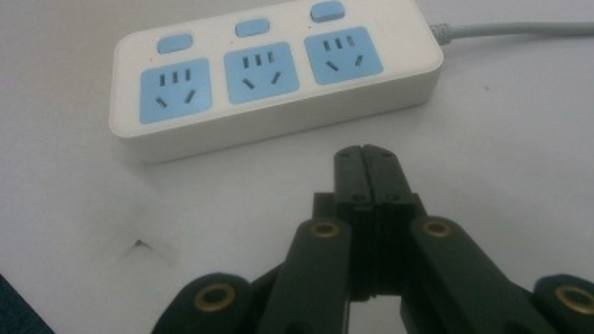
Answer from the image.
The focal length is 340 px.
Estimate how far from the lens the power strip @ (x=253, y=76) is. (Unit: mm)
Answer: The camera is 168 millimeters from the power strip @ (x=253, y=76).
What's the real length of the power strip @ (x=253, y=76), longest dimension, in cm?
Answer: around 16.4 centimeters
